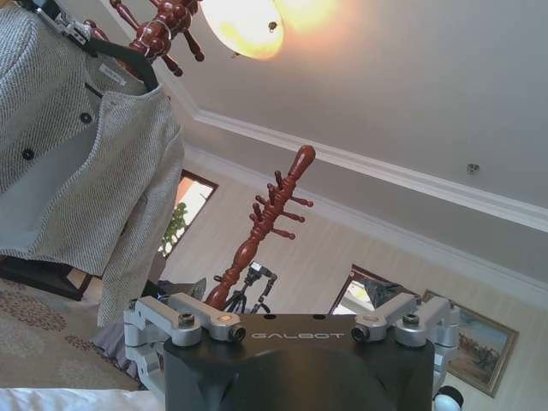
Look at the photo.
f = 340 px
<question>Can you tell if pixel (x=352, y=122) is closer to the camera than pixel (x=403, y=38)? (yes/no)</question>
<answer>No.</answer>
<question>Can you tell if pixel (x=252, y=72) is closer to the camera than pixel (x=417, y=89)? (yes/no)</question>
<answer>No.</answer>
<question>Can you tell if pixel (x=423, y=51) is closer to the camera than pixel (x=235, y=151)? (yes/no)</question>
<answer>Yes.</answer>
